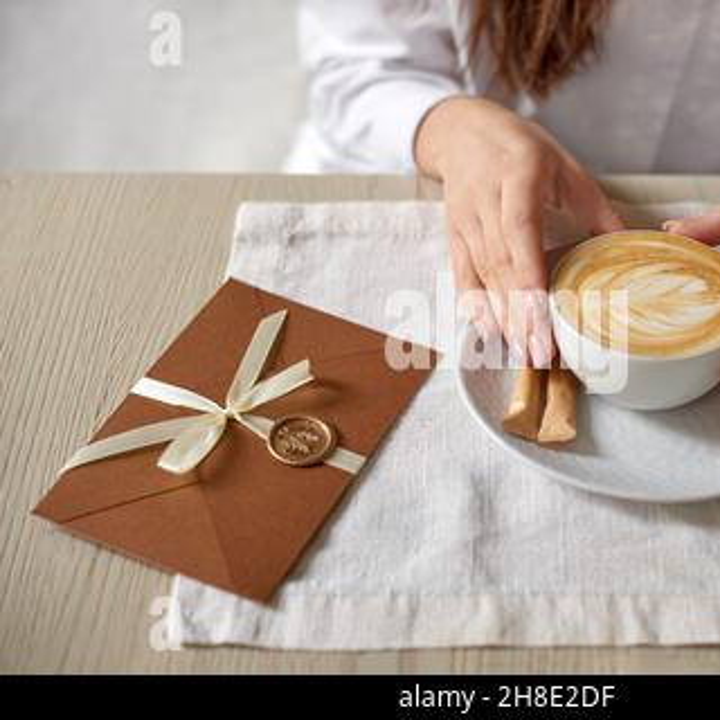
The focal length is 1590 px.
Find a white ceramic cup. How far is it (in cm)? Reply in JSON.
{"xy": [637, 370], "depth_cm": 71.1}
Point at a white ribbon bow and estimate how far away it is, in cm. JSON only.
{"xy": [214, 415], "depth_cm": 74.7}
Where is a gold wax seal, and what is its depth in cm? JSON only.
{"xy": [302, 439], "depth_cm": 73.9}
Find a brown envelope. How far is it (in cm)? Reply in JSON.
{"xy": [241, 473], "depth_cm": 72.4}
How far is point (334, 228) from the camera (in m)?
0.854
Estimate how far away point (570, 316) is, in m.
0.729
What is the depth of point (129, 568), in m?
0.697
